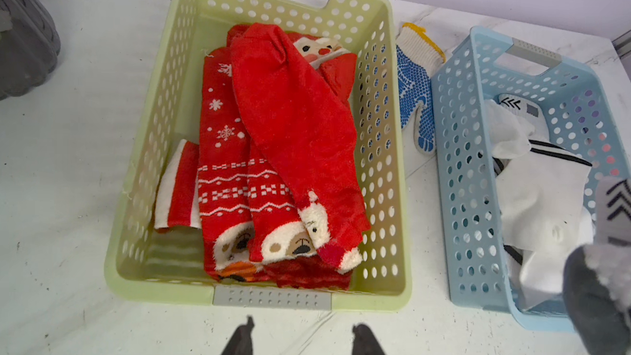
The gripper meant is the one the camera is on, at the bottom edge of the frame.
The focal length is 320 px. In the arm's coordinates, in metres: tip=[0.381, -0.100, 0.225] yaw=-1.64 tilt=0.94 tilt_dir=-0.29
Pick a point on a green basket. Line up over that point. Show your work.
Green basket: pixel (272, 297)
Going straight down, the gripper lands at: (237, 329)
Gap right in the picture ≈ 0.013 m
Gap up in the picture ≈ 0.020 m
Picture right, in the arm's axes = (cos(yaw), sin(yaw)) = (cos(-1.64), sin(-1.64)) = (-0.069, -0.998)
Picture up, in the arm's axes = (-sin(yaw), cos(yaw)) = (0.998, -0.069)
Move = gap right * picture right + gap up * picture up = 0.013 * (-0.069, -0.998) + 0.020 * (0.998, -0.069) = (0.019, -0.014) m
Goal = tip + move = (0.381, -0.100) + (0.019, -0.014) = (0.400, -0.114) m
Length of the move = sqrt(0.019^2 + (-0.014)^2) = 0.024 m
Lined up before the move (within 0.02 m)? 0.024 >= 0.02, so no
